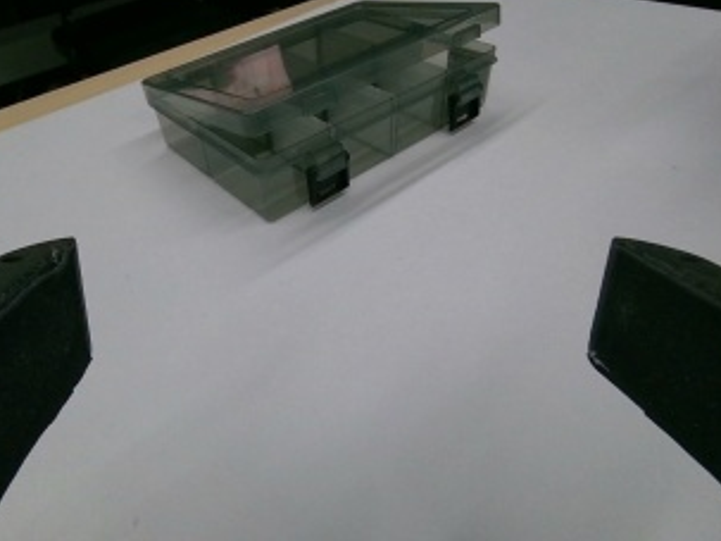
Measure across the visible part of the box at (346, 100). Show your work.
Physical size ≈ 21.2 cm
Edges: (186, 158), (493, 48)
Size in the image = √((493 - 186)² + (158 - 48)²) = 326 px
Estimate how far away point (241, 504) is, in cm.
17.4
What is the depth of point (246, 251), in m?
0.271
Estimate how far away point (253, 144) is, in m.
0.277
